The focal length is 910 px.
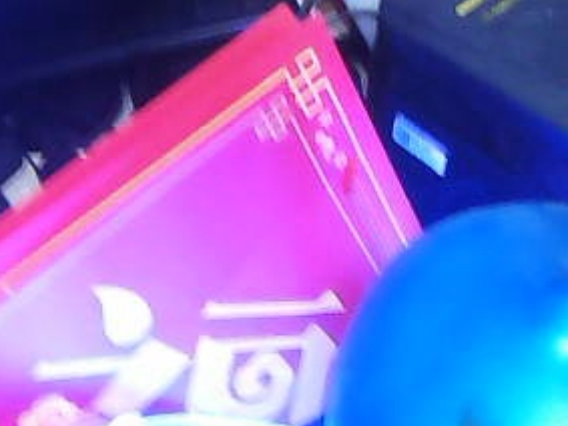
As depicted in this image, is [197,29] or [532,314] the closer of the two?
[532,314]

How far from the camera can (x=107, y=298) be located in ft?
1.578

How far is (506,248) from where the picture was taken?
354 millimetres

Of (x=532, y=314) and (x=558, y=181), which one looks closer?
(x=532, y=314)

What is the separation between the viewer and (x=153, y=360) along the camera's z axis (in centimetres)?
51.0

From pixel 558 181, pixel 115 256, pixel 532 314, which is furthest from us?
pixel 558 181

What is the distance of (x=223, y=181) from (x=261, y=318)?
94 millimetres

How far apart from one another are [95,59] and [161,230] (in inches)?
10.59

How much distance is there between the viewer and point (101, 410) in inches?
19.71

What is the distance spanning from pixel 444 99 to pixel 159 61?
0.764 feet

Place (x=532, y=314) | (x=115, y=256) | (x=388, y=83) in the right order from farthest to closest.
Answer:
1. (x=388, y=83)
2. (x=115, y=256)
3. (x=532, y=314)

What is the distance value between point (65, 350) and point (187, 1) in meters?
0.345

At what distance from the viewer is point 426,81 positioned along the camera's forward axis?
2.033 feet

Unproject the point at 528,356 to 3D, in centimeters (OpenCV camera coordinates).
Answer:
(8.5, 5.1, 31.3)

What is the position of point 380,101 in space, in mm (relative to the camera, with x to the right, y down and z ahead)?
(72, -84, 682)

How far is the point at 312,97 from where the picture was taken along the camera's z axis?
0.523m

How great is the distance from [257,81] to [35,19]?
11.81 inches

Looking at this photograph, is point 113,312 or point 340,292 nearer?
point 113,312

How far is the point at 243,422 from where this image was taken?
56.5cm

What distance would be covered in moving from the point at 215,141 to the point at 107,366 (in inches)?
5.02

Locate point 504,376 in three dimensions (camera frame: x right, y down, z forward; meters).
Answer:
(0.077, 0.058, 0.315)

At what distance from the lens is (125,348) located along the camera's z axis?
49.6 centimetres

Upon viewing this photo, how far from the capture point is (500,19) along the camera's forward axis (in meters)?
0.604
